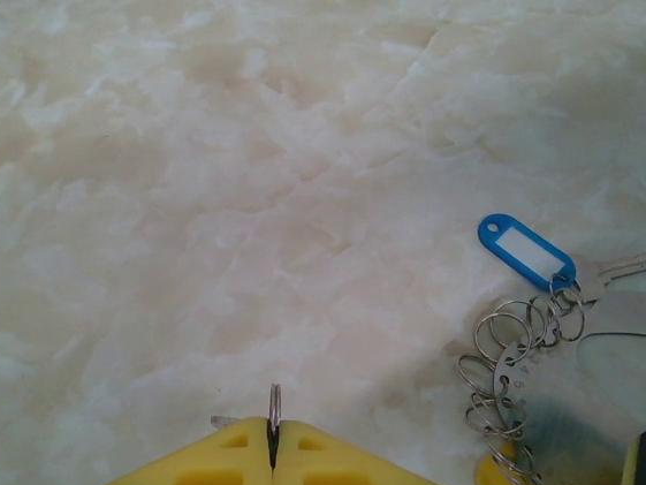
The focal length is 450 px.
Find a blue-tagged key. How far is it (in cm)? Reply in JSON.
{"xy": [534, 258], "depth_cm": 21.7}
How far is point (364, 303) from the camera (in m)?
0.212
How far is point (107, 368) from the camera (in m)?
0.203
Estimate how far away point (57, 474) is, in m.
0.186
